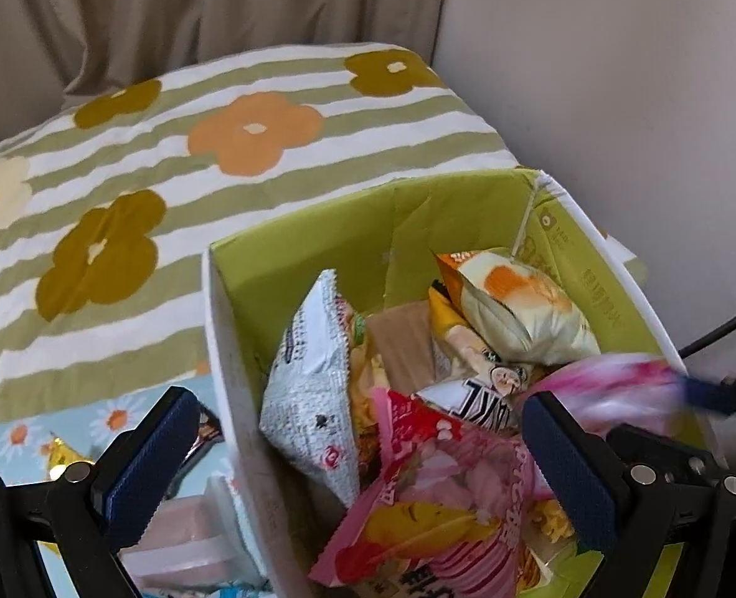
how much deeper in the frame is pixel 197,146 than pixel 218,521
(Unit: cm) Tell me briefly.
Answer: 47.9 cm.
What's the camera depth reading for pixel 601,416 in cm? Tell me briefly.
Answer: Roughly 16.4 cm from the viewpoint.
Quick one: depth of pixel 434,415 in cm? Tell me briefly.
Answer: Looks like 18.8 cm.
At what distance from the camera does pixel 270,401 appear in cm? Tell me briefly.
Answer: Roughly 18.5 cm.
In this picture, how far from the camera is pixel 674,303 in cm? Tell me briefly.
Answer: 60.3 cm.
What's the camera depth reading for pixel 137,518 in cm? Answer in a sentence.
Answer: The depth is 6.6 cm.
